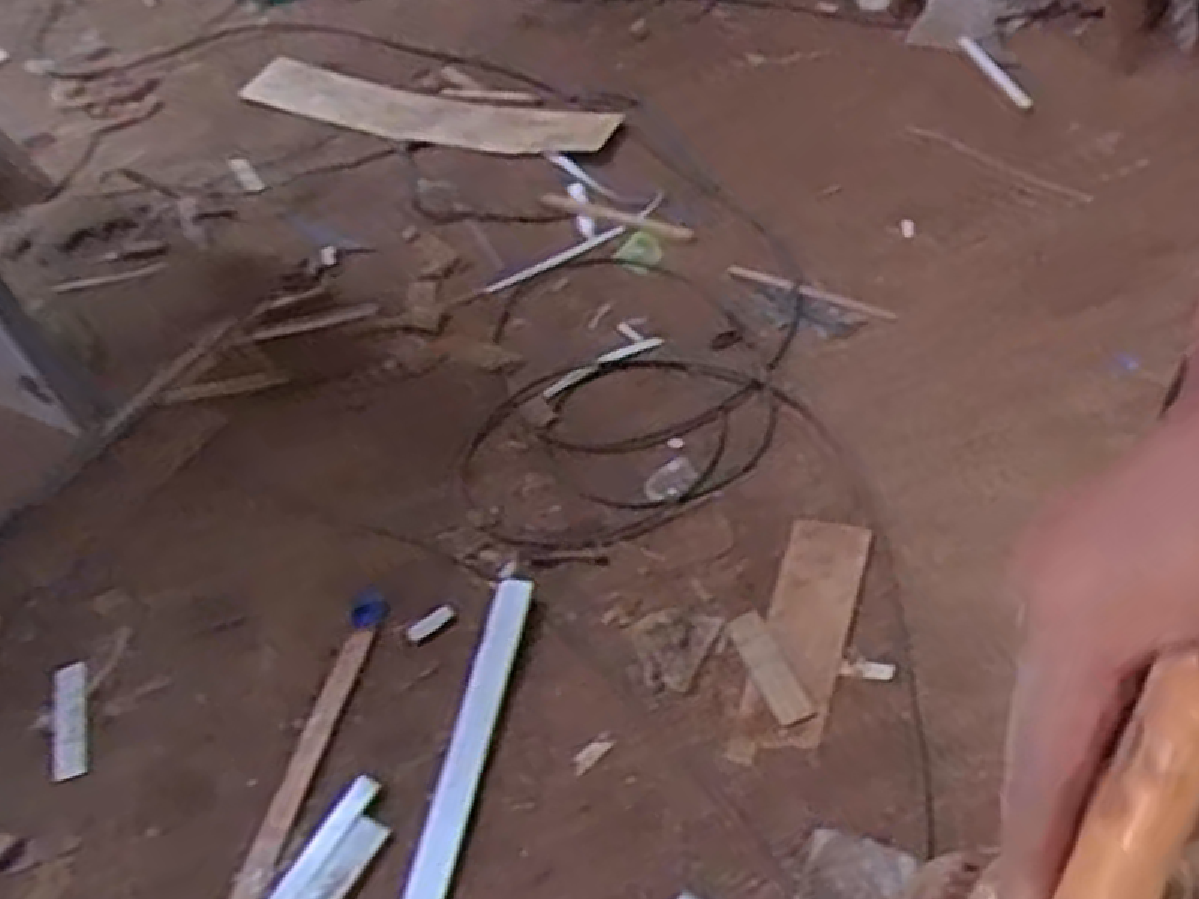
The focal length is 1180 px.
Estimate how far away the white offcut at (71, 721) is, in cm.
143.4
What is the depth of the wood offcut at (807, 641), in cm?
144.3
